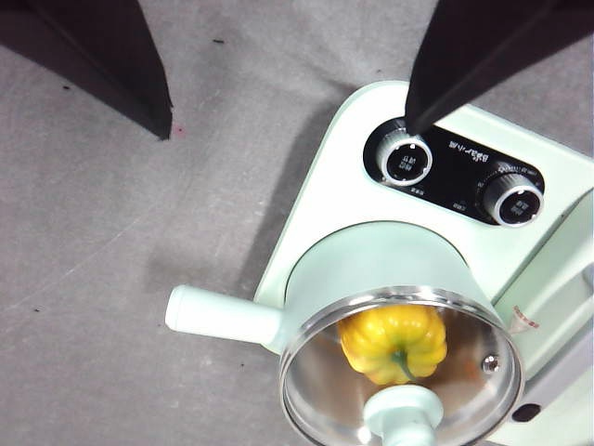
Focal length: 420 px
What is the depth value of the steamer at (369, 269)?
Approximately 0.267 m
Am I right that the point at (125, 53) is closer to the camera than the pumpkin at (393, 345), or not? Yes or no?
Yes
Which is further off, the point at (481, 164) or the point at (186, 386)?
The point at (186, 386)
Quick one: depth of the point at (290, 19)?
Approximately 0.301 m
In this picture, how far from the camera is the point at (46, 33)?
Approximately 0.071 m
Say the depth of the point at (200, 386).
Approximately 0.498 m
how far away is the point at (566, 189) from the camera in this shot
Approximately 0.300 m
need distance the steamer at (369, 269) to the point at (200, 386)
Approximately 0.324 m
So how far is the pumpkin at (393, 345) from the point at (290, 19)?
Approximately 0.248 m
